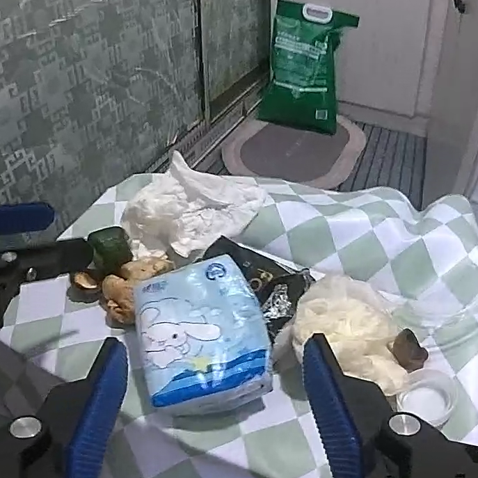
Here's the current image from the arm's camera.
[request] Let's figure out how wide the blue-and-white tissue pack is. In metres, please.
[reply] ~0.058 meters
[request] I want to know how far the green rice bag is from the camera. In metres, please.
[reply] ~1.308 meters
